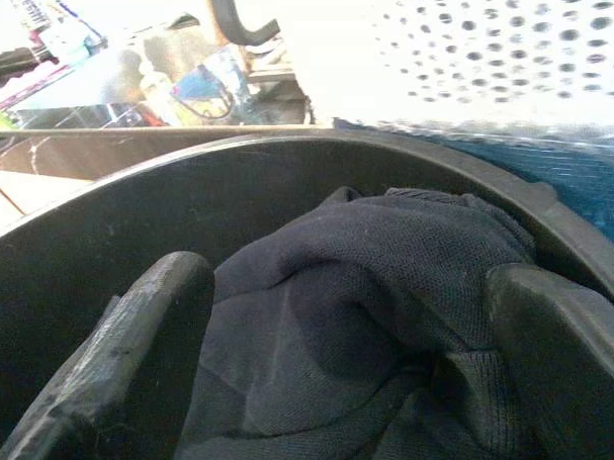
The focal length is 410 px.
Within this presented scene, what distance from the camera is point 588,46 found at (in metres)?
0.128

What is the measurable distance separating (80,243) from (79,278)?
27mm

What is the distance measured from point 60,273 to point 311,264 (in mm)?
195

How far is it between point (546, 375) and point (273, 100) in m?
0.469

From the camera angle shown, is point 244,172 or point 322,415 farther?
point 244,172

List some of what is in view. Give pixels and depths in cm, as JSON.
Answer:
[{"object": "dark navy garment", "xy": [371, 281], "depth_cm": 11.7}]

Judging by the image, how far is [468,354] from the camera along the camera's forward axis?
0.322 ft

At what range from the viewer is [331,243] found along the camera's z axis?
126 millimetres

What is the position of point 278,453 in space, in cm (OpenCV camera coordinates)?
(-0.8, 6.4, 11.8)

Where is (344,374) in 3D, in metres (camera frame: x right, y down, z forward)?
(0.011, 0.043, 0.123)

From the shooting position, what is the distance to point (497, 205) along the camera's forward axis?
0.137 metres

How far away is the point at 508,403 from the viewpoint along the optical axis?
0.090m

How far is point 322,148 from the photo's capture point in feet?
0.695

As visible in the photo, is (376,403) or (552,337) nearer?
(552,337)

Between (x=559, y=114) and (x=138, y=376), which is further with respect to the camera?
(x=559, y=114)

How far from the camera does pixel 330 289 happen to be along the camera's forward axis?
0.126 m

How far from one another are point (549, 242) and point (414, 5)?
9.6 cm

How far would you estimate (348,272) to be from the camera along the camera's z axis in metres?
0.121
